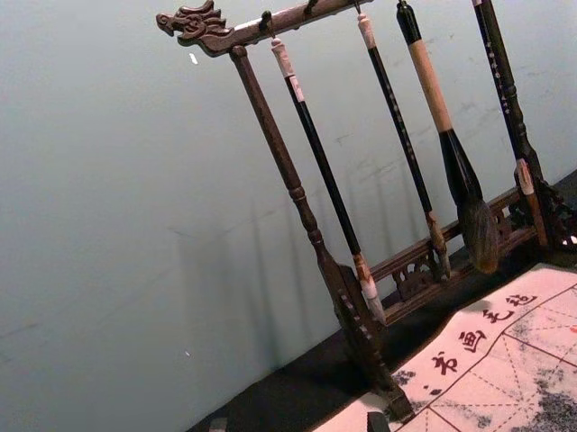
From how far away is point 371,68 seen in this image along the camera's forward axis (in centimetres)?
39.0

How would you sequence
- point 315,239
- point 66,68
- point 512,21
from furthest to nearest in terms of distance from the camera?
point 512,21 → point 66,68 → point 315,239

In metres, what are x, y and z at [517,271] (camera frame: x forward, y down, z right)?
(0.288, 0.050, 0.187)

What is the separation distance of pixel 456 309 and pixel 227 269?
0.210 metres

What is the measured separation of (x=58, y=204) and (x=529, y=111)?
1.885 feet

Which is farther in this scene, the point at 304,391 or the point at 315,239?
the point at 304,391

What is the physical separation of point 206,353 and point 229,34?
289mm

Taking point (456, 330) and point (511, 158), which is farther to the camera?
point (511, 158)

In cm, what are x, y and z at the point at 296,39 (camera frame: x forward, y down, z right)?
(35.8, -17.4, 0.6)

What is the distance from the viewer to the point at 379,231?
405 millimetres

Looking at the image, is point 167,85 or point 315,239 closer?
point 315,239

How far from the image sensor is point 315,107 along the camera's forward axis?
1.226 feet

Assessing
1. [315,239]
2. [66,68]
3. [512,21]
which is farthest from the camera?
[512,21]

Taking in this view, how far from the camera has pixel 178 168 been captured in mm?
335

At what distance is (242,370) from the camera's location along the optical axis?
0.364m

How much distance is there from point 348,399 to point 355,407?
0.061ft

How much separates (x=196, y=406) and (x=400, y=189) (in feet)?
1.043

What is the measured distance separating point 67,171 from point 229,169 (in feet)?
0.464

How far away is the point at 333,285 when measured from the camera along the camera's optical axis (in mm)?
247

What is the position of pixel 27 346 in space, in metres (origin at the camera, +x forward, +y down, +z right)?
(0.312, 0.120, -0.233)

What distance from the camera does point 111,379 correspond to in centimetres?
33.2

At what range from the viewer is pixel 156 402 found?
1.120 ft

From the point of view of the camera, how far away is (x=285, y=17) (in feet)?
0.763
